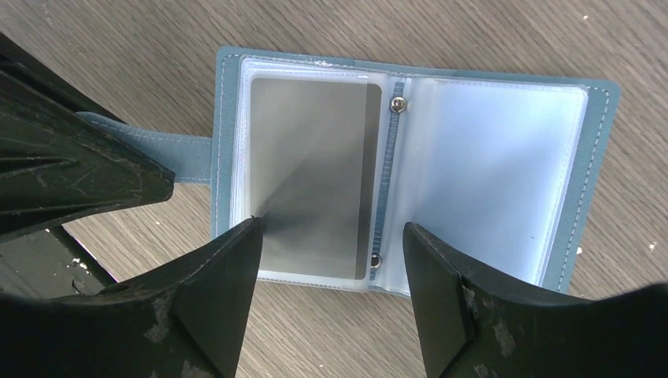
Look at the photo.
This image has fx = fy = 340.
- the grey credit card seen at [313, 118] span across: 5.5 cm
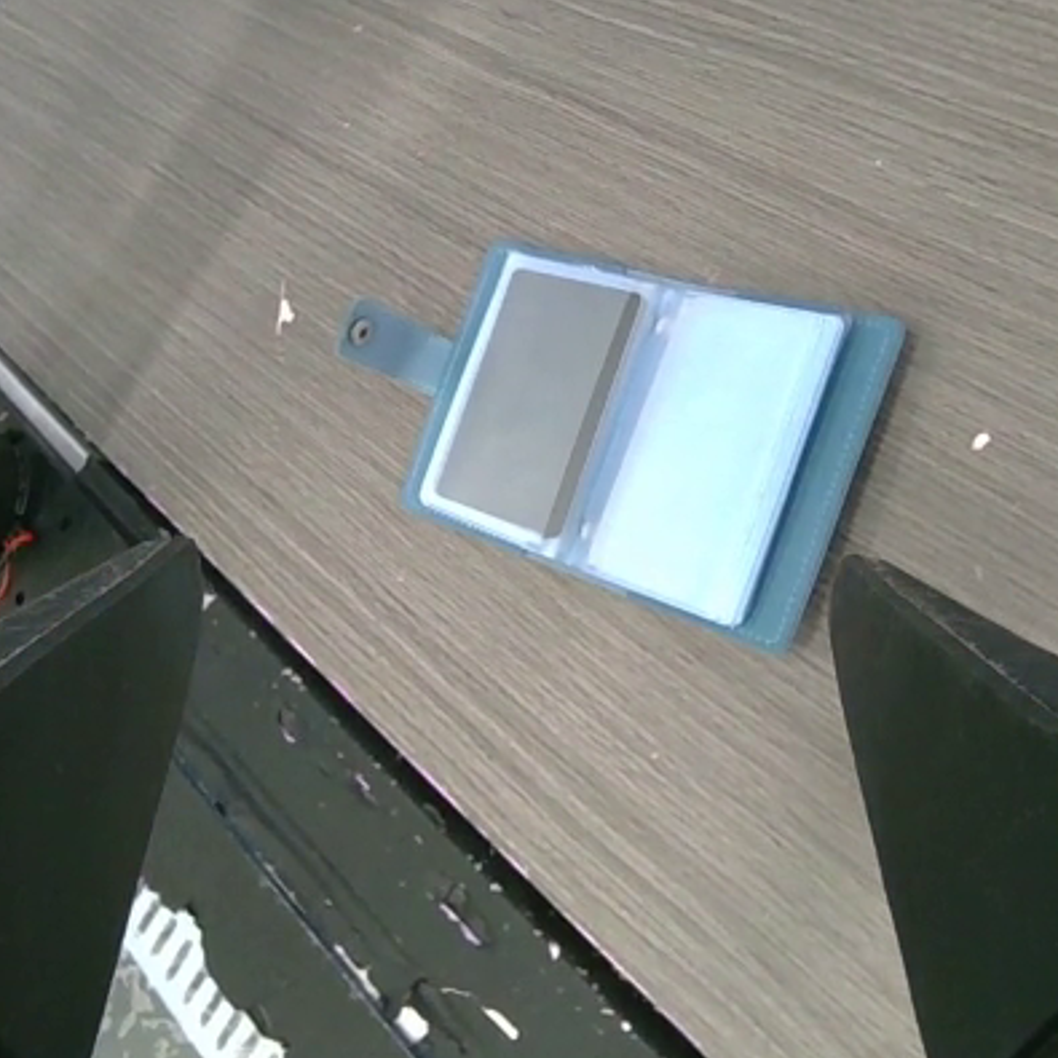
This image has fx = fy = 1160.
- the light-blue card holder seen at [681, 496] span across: 9.9 cm
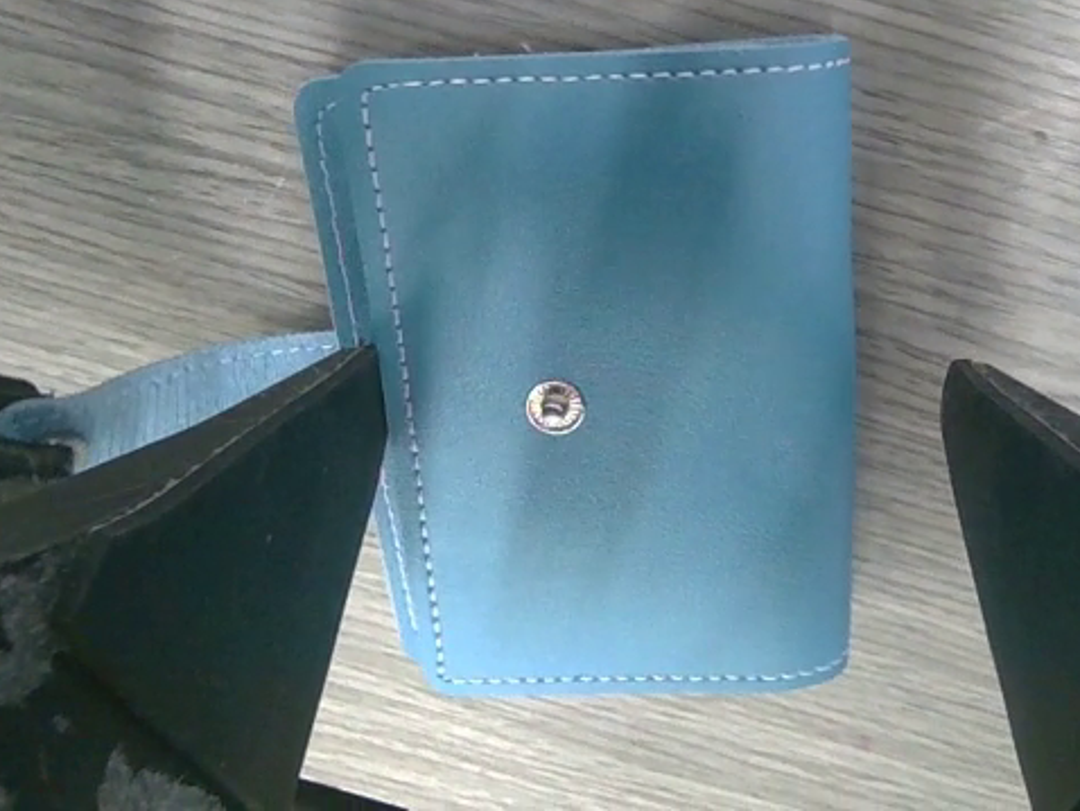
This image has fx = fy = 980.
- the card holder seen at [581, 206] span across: 7.0 cm
